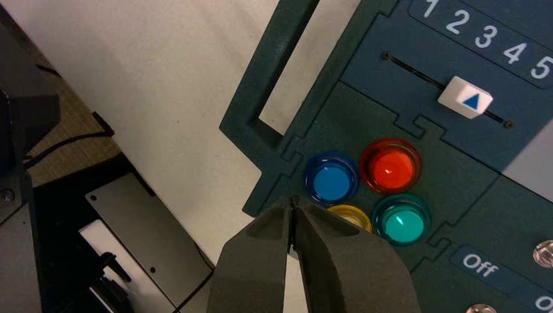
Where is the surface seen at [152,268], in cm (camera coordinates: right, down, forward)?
(-19.1, 17.6, 43.4)

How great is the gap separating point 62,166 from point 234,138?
5.703 ft

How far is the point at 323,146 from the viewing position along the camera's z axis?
0.160 metres

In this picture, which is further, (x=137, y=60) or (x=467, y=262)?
(x=137, y=60)

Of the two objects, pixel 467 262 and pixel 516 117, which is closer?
pixel 516 117

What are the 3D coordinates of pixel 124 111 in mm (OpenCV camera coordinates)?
(-151, -47, 278)

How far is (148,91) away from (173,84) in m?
0.029

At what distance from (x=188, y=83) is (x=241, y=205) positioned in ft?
0.411

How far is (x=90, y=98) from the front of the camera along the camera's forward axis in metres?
0.285

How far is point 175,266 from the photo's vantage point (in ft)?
1.517

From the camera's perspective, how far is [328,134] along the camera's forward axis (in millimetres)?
158

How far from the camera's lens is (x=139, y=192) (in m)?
0.500

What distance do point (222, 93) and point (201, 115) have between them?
0.098ft

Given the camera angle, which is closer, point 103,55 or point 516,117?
point 516,117

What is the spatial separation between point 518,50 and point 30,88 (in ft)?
0.900

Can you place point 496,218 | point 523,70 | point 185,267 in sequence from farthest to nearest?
point 185,267 → point 496,218 → point 523,70

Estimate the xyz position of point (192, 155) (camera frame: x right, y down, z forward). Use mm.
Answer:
(-81, -2, 273)

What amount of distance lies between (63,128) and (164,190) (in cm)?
128.6

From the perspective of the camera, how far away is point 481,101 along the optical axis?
12.6cm

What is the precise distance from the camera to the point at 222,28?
9.07 inches

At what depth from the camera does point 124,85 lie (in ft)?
0.886

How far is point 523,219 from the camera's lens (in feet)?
0.492

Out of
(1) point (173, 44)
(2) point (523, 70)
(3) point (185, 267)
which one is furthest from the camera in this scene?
(3) point (185, 267)
